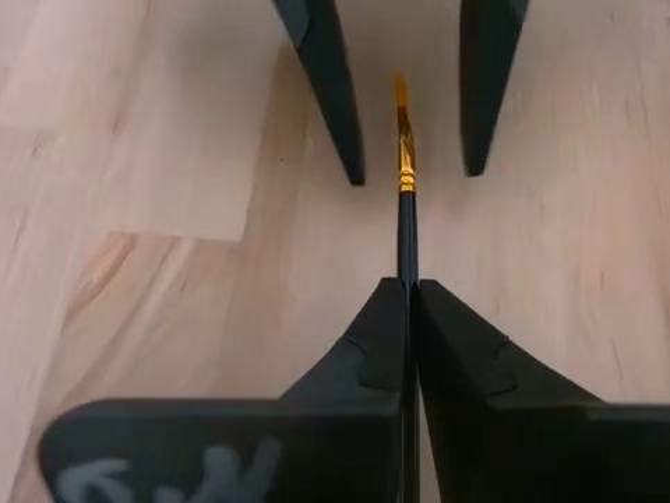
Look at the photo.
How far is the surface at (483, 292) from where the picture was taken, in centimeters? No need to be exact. about 12 centimetres
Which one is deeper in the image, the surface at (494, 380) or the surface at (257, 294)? the surface at (257, 294)
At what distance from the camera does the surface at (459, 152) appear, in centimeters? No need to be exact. about 14 centimetres
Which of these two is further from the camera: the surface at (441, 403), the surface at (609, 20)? the surface at (609, 20)
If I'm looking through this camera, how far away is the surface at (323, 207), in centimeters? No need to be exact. about 14 centimetres
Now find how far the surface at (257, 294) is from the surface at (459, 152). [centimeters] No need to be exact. about 8 centimetres
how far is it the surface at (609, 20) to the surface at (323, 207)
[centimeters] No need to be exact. about 12 centimetres
